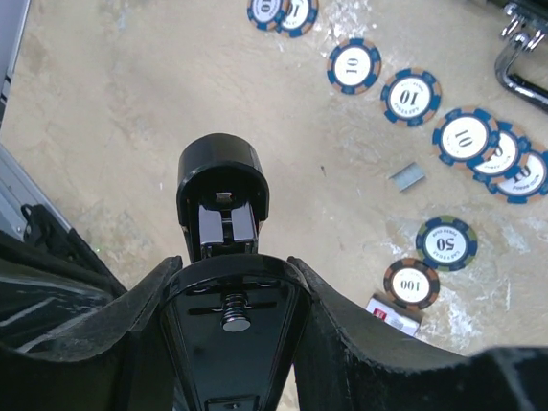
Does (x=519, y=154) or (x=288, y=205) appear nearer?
(x=519, y=154)

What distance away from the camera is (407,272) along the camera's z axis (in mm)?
320

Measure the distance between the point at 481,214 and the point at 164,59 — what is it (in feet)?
1.008

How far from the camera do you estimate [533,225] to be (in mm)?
280

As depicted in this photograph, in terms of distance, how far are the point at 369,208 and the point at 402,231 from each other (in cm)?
3.0

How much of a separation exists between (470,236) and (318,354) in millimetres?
245

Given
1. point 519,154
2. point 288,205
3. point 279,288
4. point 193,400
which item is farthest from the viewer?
point 288,205

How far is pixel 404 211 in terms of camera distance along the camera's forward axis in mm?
317

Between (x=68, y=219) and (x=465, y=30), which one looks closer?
(x=465, y=30)

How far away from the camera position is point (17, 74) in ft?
1.705

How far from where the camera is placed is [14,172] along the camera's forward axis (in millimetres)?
553

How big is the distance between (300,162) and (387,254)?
0.101 m

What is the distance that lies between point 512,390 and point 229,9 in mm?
377

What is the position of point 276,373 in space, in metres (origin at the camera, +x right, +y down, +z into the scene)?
(0.001, 0.049, 0.120)

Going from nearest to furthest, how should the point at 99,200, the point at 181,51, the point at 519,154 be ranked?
the point at 519,154 < the point at 181,51 < the point at 99,200

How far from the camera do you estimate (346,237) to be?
1.120 ft

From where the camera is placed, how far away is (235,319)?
0.098 meters

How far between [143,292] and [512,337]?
284 mm

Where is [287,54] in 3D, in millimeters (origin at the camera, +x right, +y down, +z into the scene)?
(10, -122, 339)

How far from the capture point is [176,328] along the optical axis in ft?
0.345

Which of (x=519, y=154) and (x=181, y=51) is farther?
(x=181, y=51)

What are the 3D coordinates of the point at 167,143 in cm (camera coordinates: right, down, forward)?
(-10.9, -6.3, 41.6)

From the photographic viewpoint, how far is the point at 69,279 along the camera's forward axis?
24.4 centimetres
